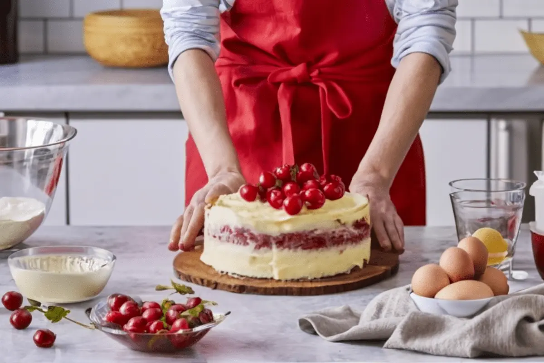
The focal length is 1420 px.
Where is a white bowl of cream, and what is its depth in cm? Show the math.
Location: (60, 272)
Opposite edges: (12, 273), (112, 271)
Apparent size = sqrt((112 - 12)^2 + (273 - 271)^2) = 100 px
Physical size: about 13.1 cm
Distance from the camera = focal length * physical size / apparent size = 1420 * 13.1 / 100 = 186.0 cm
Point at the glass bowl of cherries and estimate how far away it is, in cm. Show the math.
Location: (155, 321)
Opposite edges: (89, 319), (222, 321)
Apparent size = sqrt((222 - 89)^2 + (321 - 319)^2) = 133 px
Physical size: about 15.5 cm
Distance from the camera = focal length * physical size / apparent size = 1420 * 15.5 / 133 = 165.5 cm
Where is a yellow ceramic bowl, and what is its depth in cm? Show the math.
Location: (125, 37)
Opposite edges: (83, 32), (165, 43)
Apparent size = sqrt((165 - 83)^2 + (43 - 32)^2) = 83 px
Physical size: about 19.1 cm
Distance from the camera = focal length * physical size / apparent size = 1420 * 19.1 / 83 = 326.8 cm
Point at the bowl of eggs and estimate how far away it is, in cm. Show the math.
Location: (458, 281)
Opposite edges: (412, 300), (496, 268)
Apparent size = sqrt((496 - 412)^2 + (300 - 268)^2) = 90 px
Physical size: about 10.8 cm
Distance from the camera = focal length * physical size / apparent size = 1420 * 10.8 / 90 = 170.4 cm
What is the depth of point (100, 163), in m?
3.166
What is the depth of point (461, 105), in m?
3.004
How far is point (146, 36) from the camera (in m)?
3.285
